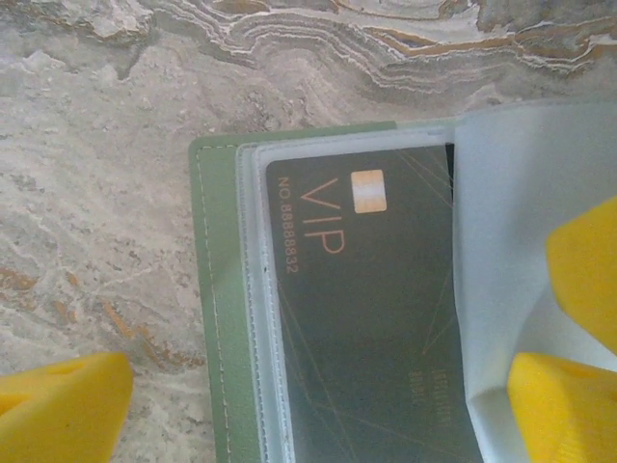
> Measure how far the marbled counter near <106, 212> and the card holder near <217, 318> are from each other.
47 mm
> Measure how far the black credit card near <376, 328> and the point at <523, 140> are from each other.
59 mm
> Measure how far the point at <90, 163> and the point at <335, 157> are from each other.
74 mm
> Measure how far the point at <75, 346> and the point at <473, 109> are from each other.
135 mm
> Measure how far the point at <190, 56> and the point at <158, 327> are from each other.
82 mm
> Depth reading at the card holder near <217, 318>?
101 mm
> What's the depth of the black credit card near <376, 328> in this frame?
97 mm
